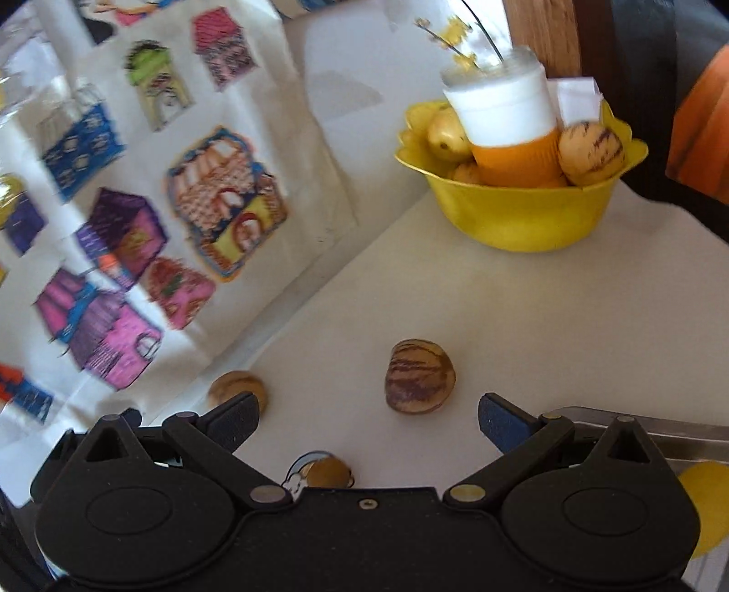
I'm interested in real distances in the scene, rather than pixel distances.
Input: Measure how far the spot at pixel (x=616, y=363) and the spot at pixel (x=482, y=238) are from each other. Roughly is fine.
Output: 15 centimetres
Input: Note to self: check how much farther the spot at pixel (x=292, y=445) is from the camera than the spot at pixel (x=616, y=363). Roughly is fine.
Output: 5 centimetres
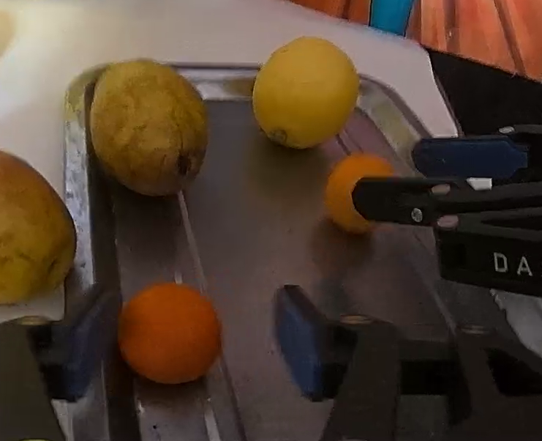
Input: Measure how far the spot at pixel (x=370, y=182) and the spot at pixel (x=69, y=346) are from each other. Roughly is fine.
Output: 14 centimetres
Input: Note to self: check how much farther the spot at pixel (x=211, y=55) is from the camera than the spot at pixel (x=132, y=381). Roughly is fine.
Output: 20 centimetres
